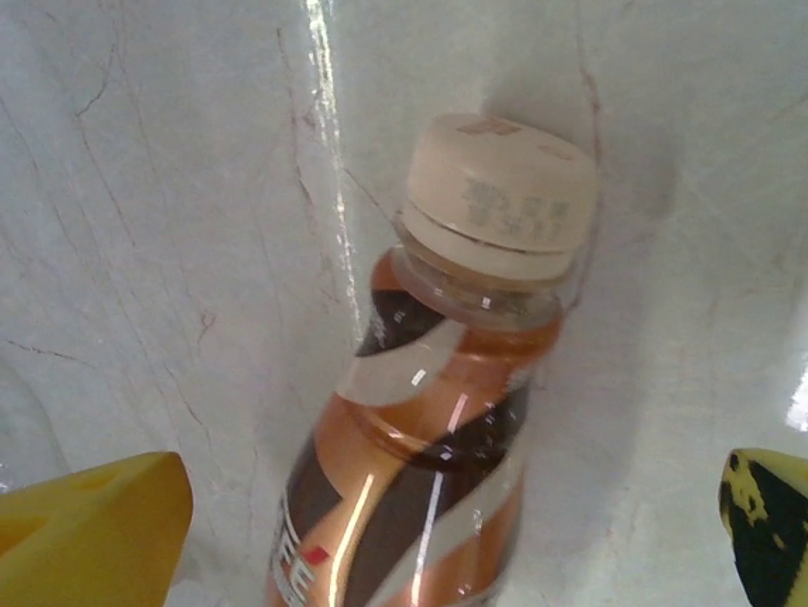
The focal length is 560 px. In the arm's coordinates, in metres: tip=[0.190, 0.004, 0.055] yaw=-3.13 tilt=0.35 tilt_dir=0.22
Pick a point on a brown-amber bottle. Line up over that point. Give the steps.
Brown-amber bottle: pixel (425, 467)
Going straight down, the gripper lands at: (466, 448)
Offset right in the image ≈ -0.006 m
Offset up in the image ≈ -0.004 m
Image right, in the arm's axes = (cos(yaw), sin(yaw)) = (cos(-3.13), sin(-3.13)) = (-1.000, -0.012)
Image up, in the arm's axes = (-sin(yaw), cos(yaw)) = (0.012, -1.000)
Move = offset right * image right + offset up * image up = -0.006 * (-1.000, -0.012) + (-0.004) * (0.012, -1.000) = (0.006, 0.004) m
Goal = tip + move = (0.190, 0.004) + (0.006, 0.004) = (0.196, 0.008) m
Distance to move = sqrt(0.006^2 + 0.004^2) = 0.007 m
Lined up before the move (within 0.02 m)? 0.007 < 0.02, so yes
